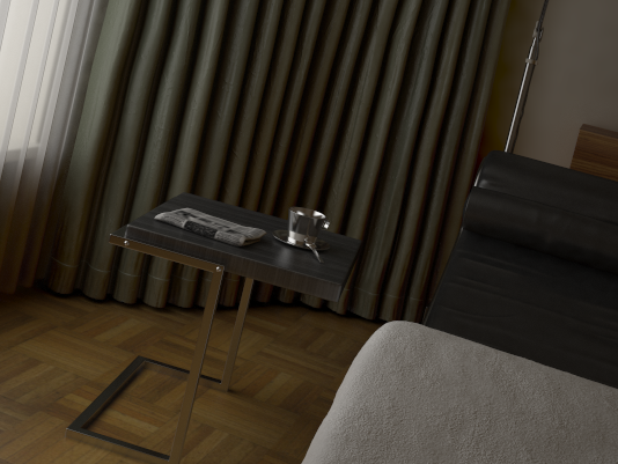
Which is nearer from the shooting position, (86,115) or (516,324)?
(516,324)

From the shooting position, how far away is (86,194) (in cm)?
328

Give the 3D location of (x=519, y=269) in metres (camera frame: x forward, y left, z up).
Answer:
(2.96, -0.59, -0.10)

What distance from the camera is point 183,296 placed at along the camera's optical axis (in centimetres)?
350

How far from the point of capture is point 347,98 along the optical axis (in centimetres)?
373

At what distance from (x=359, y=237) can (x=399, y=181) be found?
0.26m

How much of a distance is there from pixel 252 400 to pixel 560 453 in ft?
4.03

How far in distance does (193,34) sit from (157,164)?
44cm

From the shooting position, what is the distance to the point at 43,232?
3226 millimetres

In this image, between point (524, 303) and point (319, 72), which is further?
point (319, 72)

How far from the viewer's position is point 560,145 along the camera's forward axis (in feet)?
13.2

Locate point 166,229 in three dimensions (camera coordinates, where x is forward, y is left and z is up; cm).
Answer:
(243, 34, 1)

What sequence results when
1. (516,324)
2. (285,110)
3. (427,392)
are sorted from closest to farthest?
(427,392), (516,324), (285,110)

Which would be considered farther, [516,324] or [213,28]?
[213,28]

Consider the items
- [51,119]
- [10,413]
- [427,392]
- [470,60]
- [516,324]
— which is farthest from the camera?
[470,60]

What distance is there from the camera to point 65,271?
3325 mm

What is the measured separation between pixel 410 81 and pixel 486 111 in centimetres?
34

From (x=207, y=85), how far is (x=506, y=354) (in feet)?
4.98

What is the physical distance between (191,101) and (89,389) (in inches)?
40.0

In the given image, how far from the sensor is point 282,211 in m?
3.70

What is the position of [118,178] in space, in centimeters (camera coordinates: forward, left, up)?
(332, 62, 17)

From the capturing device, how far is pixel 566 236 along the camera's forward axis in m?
2.90

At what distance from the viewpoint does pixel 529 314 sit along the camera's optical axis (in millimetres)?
2831
